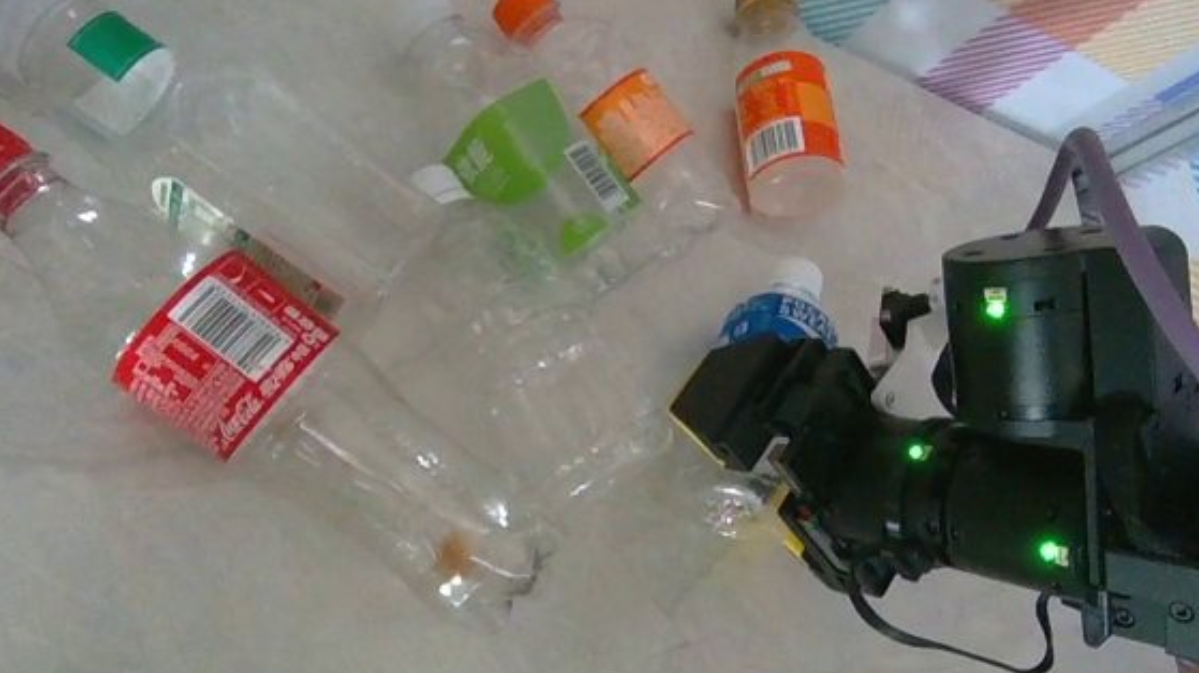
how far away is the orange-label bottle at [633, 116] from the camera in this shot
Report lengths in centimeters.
41.0 centimeters.

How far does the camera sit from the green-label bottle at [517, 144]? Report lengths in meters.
Estimated at 0.368 meters.

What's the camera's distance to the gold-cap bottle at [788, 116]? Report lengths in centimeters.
Close to 48.0 centimeters.

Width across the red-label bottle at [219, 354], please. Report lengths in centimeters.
Somewhere near 4.5 centimeters.

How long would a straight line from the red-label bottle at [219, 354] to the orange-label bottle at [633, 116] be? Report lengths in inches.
roughly 9.0 inches

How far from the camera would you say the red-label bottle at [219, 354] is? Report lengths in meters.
0.272 meters or so.

